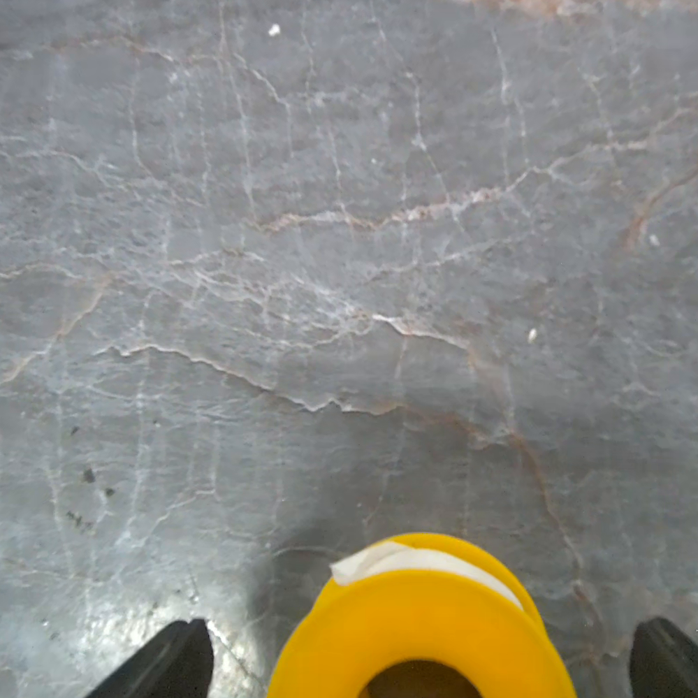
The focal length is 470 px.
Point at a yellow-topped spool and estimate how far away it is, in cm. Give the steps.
Location: (398, 617)
Endpoints: (277, 665), (563, 665)
Size in the image = 563 - 277 = 286 px
Real size ≈ 5.2 cm
Distance = focal length * real size / size in the image = 470 * 5.2 / 286 = 8.5 cm
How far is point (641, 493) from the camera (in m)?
0.108
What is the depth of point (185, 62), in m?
0.121
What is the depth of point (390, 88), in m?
0.118
